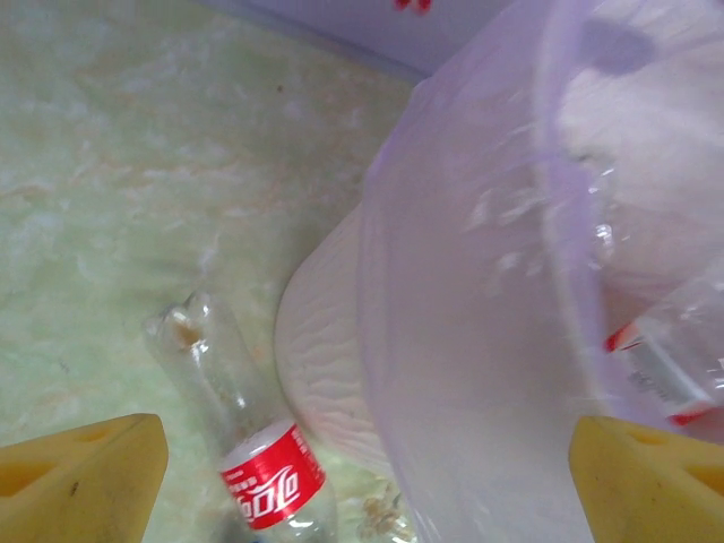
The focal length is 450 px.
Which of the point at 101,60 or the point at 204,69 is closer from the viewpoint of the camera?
the point at 101,60

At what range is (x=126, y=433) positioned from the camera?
80 mm

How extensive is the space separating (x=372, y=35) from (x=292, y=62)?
11.4 cm

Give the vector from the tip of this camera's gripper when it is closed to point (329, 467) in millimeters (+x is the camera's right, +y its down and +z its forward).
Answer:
(-28, 134, 274)

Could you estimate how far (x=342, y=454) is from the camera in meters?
0.355

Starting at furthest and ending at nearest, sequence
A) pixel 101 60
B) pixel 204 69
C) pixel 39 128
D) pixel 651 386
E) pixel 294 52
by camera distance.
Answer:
pixel 294 52 > pixel 204 69 > pixel 101 60 > pixel 39 128 > pixel 651 386

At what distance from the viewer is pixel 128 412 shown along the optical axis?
313mm

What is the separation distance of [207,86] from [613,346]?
0.388 m

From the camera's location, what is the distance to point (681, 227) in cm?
27.5

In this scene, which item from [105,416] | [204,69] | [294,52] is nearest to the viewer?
[105,416]

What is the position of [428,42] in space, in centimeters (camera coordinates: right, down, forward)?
(7.7, -26.8, 51.7)

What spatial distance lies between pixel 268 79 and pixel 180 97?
0.090m

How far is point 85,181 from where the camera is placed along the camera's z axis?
33.7 centimetres

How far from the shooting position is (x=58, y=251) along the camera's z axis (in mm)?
317

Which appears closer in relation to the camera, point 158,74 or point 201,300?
point 201,300

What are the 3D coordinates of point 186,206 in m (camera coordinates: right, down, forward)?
(-0.146, -0.054, 0.368)

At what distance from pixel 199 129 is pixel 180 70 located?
0.058m

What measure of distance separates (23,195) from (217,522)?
275 mm

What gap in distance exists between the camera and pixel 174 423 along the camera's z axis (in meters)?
0.325

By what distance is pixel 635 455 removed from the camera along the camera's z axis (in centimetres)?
7.3

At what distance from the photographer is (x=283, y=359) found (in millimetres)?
350

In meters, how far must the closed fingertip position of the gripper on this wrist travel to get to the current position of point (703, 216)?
0.278

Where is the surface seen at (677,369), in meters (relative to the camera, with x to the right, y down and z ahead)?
(0.169, 0.053, 0.236)

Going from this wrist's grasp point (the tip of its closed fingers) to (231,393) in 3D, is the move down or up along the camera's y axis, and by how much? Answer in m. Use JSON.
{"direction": "down", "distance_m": 0.066}

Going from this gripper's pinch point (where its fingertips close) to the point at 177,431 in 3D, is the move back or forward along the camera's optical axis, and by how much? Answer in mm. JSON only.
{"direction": "forward", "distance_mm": 229}

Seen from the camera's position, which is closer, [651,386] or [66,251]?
[651,386]

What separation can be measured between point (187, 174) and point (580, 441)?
0.364m
